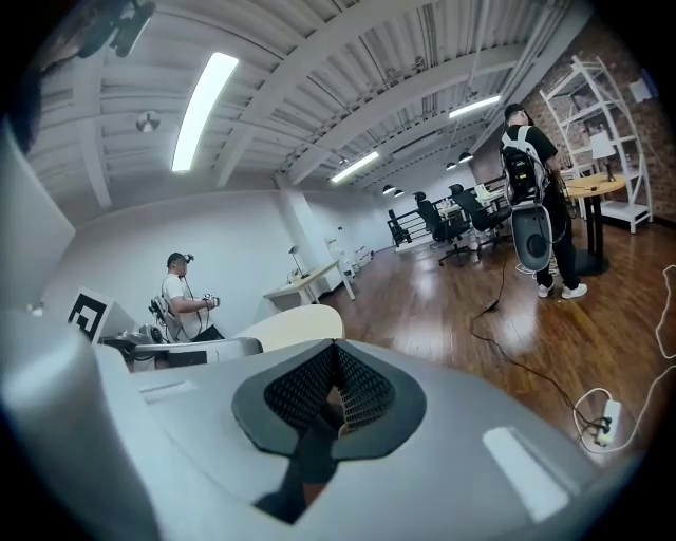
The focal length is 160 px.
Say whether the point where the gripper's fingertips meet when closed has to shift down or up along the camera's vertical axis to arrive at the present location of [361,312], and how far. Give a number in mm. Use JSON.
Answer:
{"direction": "down", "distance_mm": 521}

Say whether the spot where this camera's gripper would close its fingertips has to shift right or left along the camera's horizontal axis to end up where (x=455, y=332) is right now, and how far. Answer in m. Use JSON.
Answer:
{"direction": "right", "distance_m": 0.833}

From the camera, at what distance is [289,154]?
2.302 metres

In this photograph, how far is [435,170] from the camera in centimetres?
363.5

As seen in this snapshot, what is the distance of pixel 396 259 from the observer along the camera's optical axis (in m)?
3.434

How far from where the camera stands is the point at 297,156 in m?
2.458

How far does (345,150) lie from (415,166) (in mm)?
2249

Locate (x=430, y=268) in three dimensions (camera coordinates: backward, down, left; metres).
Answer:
(-2.136, 0.053, -1.327)

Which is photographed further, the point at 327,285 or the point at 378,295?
the point at 327,285

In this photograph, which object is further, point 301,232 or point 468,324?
point 301,232

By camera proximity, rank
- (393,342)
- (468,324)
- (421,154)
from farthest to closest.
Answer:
(421,154) → (393,342) → (468,324)

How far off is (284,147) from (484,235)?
11.809 feet

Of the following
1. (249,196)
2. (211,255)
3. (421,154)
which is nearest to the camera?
(211,255)

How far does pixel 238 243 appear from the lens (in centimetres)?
197.3

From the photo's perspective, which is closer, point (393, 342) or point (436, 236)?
point (393, 342)

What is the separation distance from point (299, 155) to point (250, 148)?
94.6cm

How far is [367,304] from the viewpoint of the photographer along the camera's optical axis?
2026 millimetres

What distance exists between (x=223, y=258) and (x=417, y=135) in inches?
168.97

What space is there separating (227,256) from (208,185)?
1.036 metres

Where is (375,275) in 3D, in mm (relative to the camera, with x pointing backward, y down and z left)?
(-3048, 193, -705)

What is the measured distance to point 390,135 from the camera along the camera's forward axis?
110.67 inches

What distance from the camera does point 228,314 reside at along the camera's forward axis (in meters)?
1.657

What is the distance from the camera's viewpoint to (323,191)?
3.918 meters

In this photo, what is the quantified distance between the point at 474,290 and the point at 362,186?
4252 millimetres

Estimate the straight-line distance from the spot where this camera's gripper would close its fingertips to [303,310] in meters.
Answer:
0.761

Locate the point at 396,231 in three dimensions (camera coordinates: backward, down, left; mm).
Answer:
(-4068, -891, -1530)

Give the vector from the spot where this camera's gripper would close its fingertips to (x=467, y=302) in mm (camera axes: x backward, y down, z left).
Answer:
(-1019, 266, -1097)
